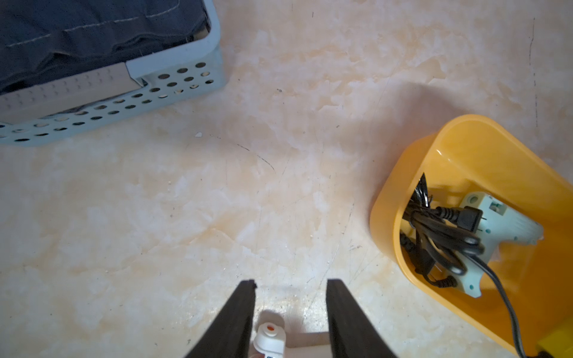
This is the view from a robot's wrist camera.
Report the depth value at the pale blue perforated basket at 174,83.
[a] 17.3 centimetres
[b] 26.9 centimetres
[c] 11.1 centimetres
a
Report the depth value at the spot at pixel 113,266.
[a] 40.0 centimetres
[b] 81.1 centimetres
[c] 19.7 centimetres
c
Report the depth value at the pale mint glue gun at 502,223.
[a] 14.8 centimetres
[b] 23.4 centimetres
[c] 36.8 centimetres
b
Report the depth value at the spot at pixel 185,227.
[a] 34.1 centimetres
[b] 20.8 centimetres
b
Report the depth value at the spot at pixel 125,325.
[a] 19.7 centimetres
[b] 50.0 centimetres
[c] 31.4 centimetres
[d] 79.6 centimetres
a
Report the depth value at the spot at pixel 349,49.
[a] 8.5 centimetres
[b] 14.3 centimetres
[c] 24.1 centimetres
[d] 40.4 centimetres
c
